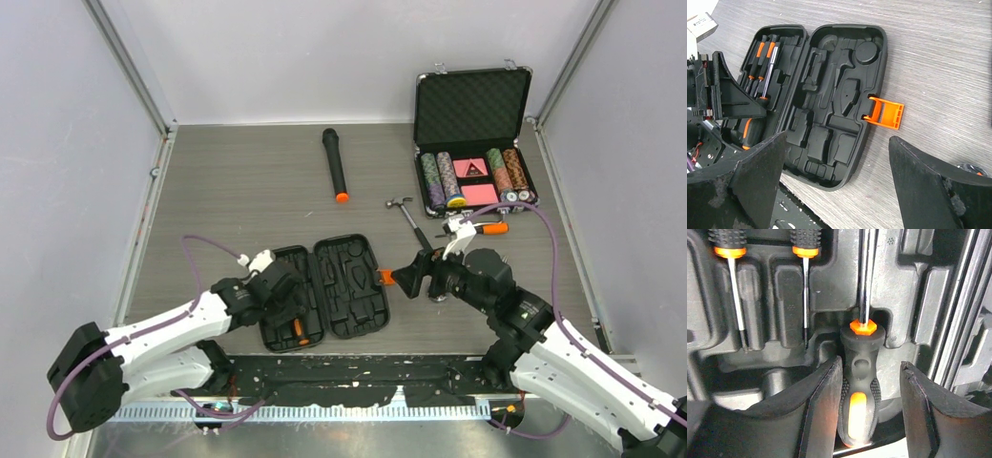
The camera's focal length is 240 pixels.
[request] Please report the left/right offset of the large orange-and-black screwdriver @ (859, 380) from the gripper.
[reply] Left 5 millimetres
